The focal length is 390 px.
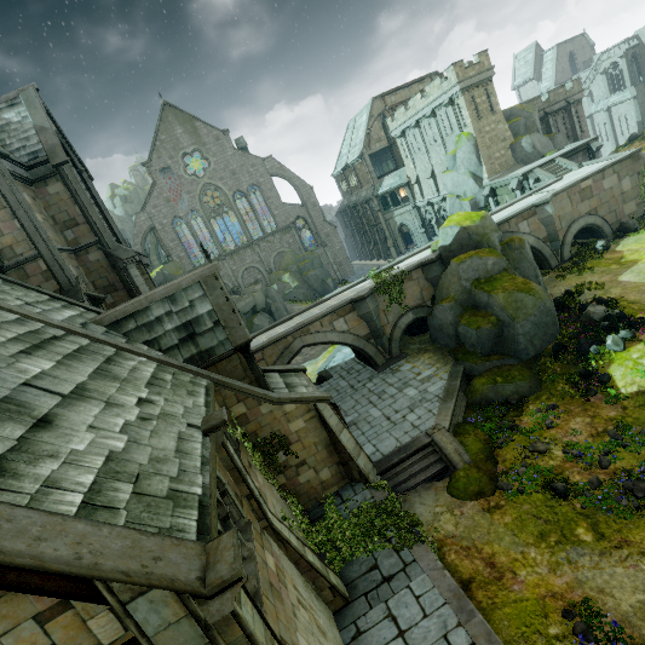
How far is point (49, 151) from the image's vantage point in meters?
18.3

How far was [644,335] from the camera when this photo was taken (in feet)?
54.3

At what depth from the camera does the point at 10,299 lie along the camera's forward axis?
515 inches

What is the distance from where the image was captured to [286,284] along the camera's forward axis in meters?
51.1

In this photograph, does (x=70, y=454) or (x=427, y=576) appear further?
(x=427, y=576)

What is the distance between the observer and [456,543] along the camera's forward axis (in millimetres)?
12698

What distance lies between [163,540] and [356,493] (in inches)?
446

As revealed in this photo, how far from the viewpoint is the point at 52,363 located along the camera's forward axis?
953 centimetres

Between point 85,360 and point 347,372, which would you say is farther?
point 347,372

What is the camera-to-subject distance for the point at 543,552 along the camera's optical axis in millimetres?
11469

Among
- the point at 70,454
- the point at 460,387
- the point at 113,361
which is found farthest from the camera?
the point at 460,387

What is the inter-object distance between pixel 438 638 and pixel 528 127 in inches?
1675

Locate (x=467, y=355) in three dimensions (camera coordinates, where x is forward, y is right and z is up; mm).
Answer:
(20906, 7807, -1744)

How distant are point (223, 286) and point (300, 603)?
10.6m

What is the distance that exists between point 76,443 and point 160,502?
6.44 ft

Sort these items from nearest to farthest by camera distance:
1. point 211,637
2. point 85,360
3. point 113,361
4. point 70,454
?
point 211,637 < point 70,454 < point 85,360 < point 113,361

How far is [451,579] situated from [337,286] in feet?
148

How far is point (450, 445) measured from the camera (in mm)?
16133

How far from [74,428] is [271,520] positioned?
5.60 m

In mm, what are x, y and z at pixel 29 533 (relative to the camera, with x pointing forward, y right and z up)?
(4463, -3380, -2427)

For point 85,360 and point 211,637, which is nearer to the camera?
point 211,637

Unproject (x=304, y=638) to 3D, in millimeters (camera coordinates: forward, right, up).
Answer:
(8194, -383, -6634)

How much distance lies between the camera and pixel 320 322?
2333 centimetres
